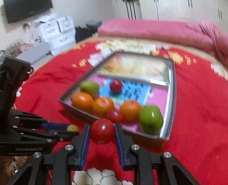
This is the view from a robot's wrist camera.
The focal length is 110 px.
| farther of the red apple seen at (102, 131) and the tray seen at (167, 133) | the tray |
| camera depth of the point at (102, 80) | 0.30 m |
| the point at (185, 73) distance from lens | 0.28 m |
| the point at (55, 51) depth from viewpoint | 1.22 m |
| range to the point at (128, 46) | 0.49 m |
| distance camera to the point at (62, 138) | 0.13 m |
